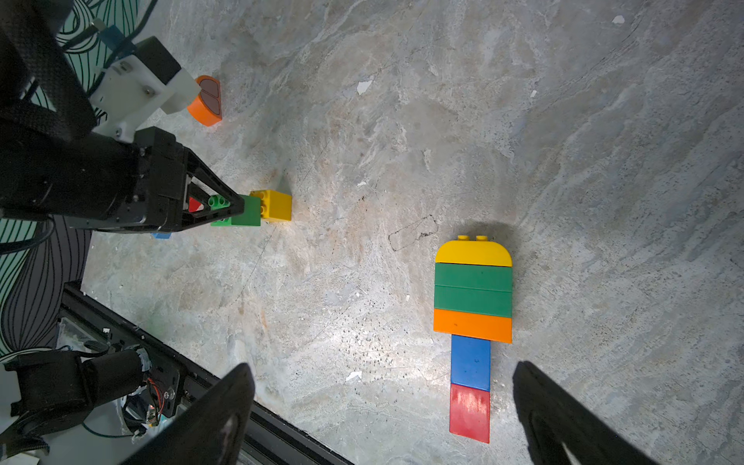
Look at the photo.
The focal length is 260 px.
object width the blue oblong lego brick @ x=471, y=351 (centimeters): 3.2
the yellow round-topped brick @ x=463, y=250 depth (centimeters): 23.3
the blue oblong lego brick @ x=471, y=351 distance to camera (centimeters): 22.4
estimated 3D distance, the yellow round-topped brick @ x=463, y=250 to the blue oblong lego brick @ x=471, y=351 (centimeters): 8.0
